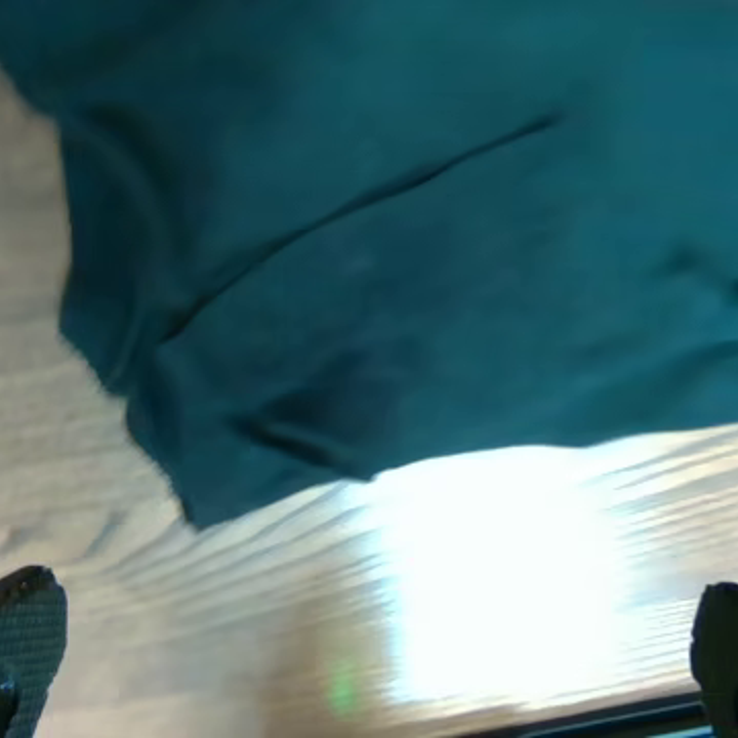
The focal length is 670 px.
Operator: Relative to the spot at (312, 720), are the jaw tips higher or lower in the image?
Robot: In the image, the jaw tips appear higher than the spot at (312, 720).
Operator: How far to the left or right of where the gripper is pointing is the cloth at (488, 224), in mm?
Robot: My estimate is 32 millimetres right.
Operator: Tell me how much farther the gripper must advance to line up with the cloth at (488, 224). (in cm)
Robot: About 12.9 centimetres, forward only.
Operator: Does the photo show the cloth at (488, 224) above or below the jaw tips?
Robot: In the photo, the cloth at (488, 224) is above the jaw tips.
